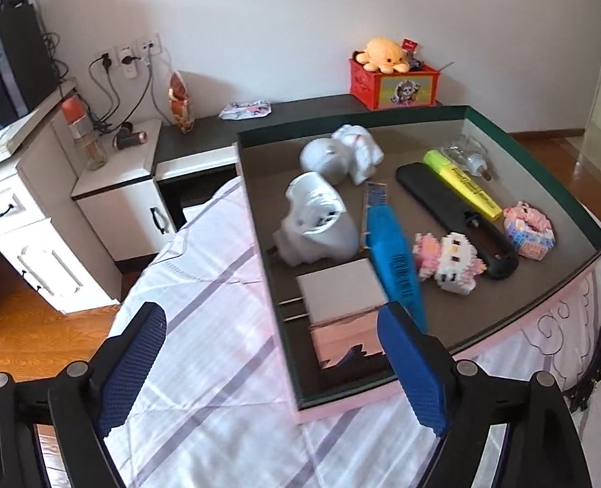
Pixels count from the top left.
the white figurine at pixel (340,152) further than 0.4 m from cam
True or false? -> False.
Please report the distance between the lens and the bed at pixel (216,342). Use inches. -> It's about 7.6 in away.
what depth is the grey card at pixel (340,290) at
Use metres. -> The camera is 0.191 m from the grey card at pixel (340,290).
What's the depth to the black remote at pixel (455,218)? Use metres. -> Its depth is about 0.240 m.
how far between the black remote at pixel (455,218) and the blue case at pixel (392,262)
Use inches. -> They're about 3.6 in apart.
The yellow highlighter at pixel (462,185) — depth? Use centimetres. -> 27.0 cm.
